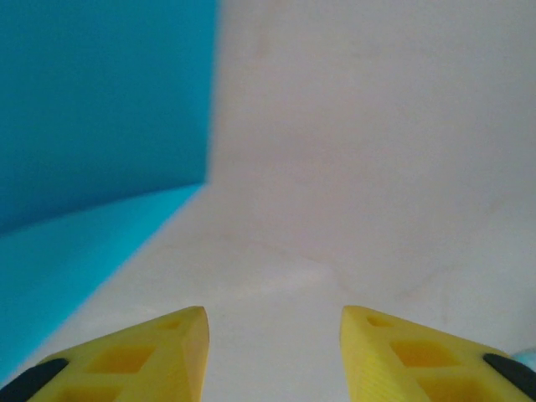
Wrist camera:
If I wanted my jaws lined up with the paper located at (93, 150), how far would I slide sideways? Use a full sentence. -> To be in line with the paper located at (93, 150), the fingertips should slide 6.7 cm left.
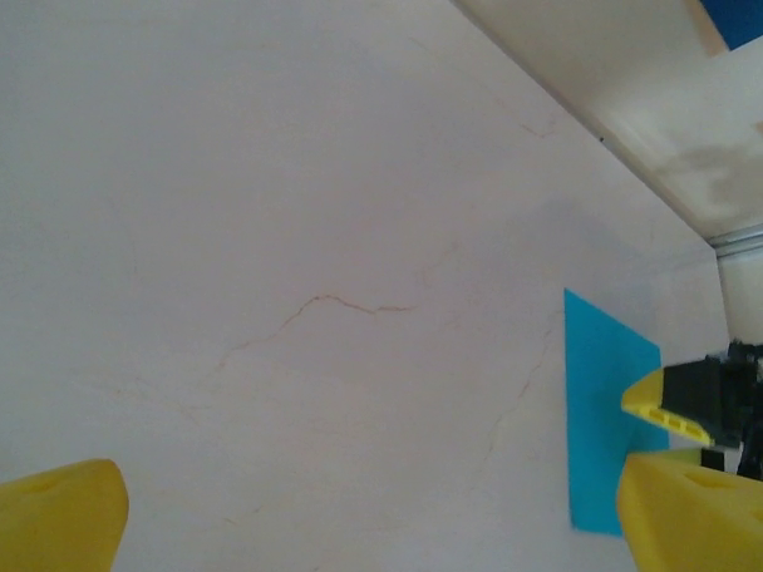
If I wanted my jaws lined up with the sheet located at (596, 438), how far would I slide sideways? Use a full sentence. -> To be in line with the sheet located at (596, 438), the fingertips should slide 19.2 cm right.
